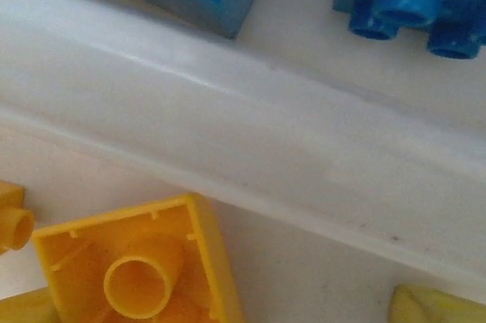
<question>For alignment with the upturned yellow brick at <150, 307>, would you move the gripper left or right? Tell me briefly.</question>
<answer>Relative to the gripper, the upturned yellow brick at <150, 307> is on the left.</answer>
